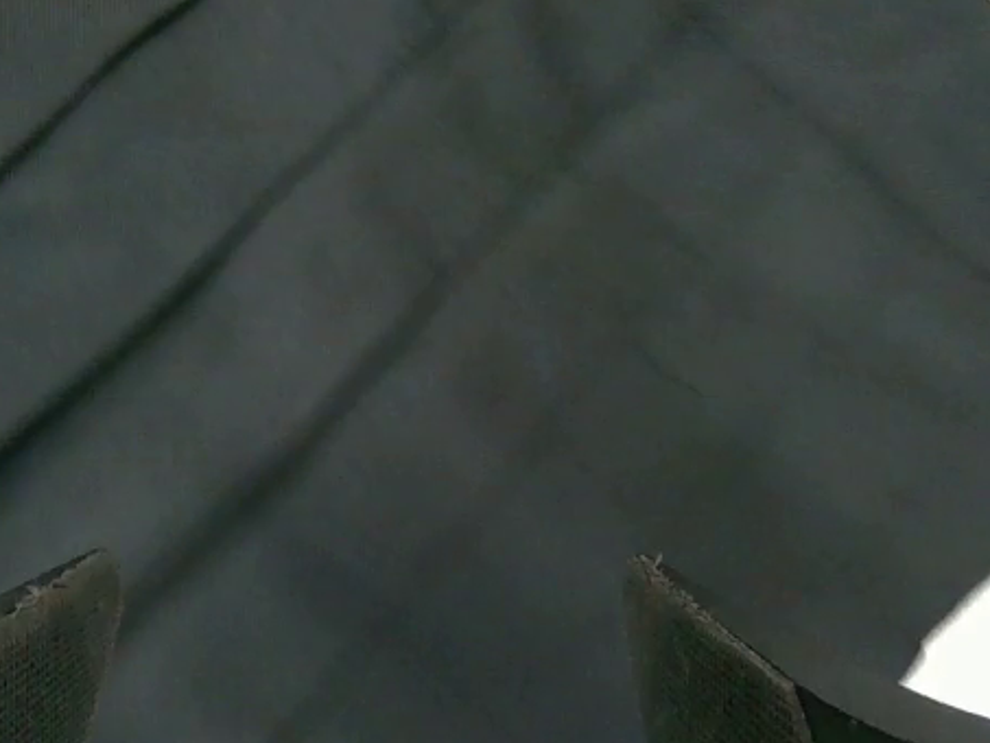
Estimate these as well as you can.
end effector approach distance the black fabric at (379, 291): 95 mm.
